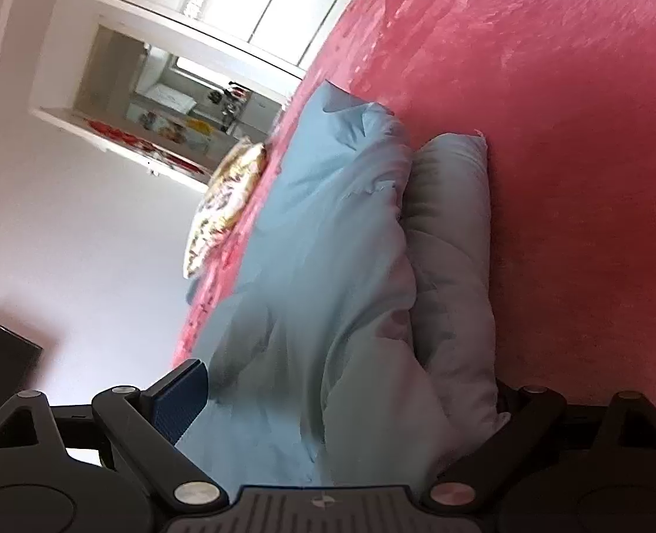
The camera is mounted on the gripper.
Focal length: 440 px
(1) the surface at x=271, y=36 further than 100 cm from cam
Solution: Yes.
